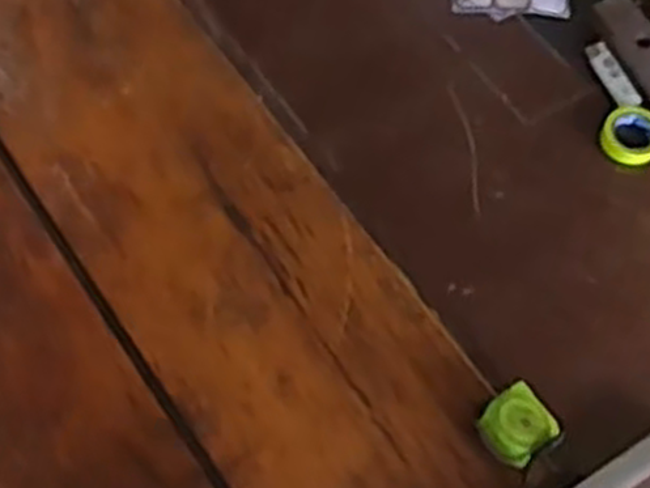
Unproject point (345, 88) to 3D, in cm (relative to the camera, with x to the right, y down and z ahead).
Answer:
(1.8, -15.0, 97.0)

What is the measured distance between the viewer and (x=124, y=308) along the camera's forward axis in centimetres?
84.2

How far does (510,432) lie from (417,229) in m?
0.212

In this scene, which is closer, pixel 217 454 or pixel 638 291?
pixel 217 454

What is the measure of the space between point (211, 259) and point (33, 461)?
0.240m

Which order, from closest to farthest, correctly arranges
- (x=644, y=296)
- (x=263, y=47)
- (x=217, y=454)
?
(x=217, y=454)
(x=644, y=296)
(x=263, y=47)

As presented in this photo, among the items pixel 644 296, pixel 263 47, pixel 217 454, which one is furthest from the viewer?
pixel 263 47

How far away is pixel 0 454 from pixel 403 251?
15.65 inches

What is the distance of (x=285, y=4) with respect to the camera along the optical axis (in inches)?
39.86

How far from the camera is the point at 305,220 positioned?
90.2cm

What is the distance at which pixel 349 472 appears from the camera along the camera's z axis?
0.796 metres

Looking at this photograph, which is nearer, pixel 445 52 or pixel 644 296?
pixel 644 296

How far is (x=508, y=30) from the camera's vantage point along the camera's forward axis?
1026 millimetres

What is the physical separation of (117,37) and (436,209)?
14.41 inches

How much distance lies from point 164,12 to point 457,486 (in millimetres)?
551

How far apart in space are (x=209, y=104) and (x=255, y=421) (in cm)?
32.4

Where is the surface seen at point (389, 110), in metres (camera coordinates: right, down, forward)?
(0.059, -0.127, 0.965)

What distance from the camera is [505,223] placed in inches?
35.96

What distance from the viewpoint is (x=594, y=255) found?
0.906 metres

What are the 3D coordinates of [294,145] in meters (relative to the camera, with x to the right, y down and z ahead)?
(-0.030, -0.092, 0.934)

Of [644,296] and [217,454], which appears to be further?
[644,296]

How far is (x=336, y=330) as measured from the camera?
855 millimetres

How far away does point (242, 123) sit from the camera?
0.944m
